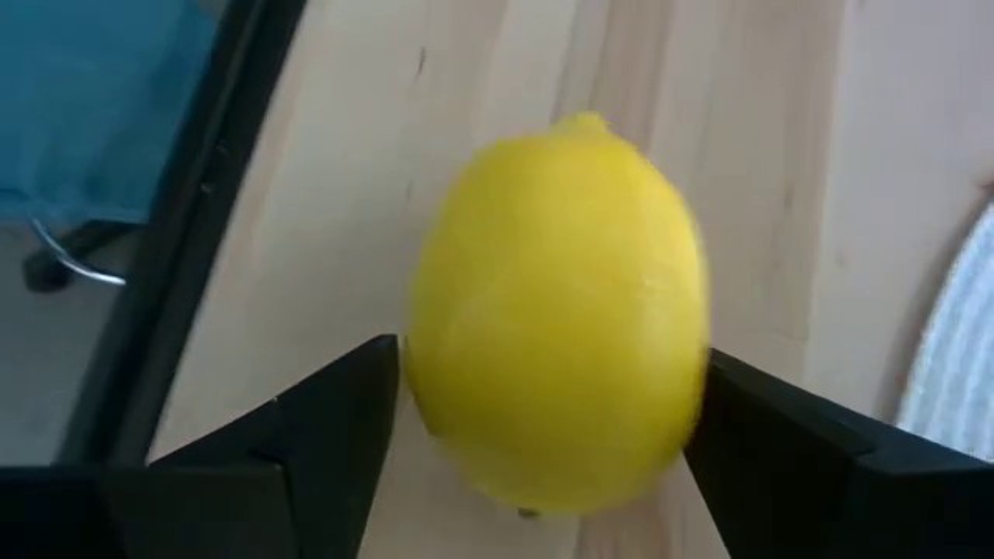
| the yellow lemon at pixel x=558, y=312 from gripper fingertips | 4 centimeters |
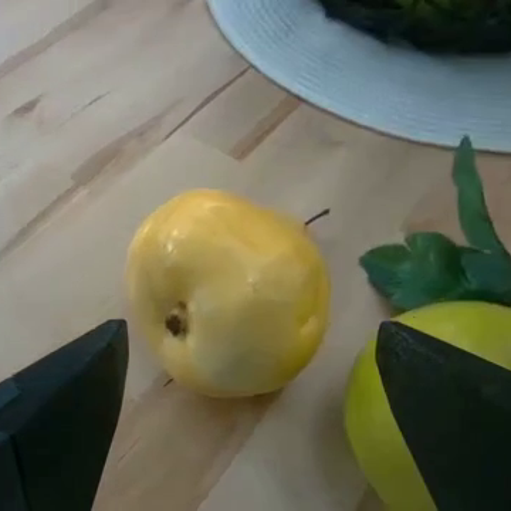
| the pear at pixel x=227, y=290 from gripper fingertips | 5 centimeters |
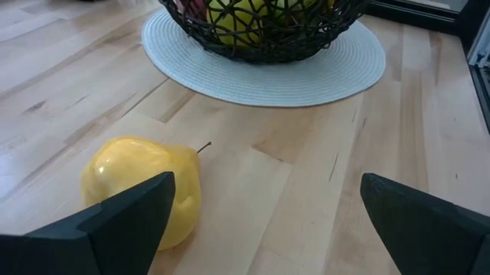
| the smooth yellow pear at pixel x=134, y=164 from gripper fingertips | 9 centimeters |
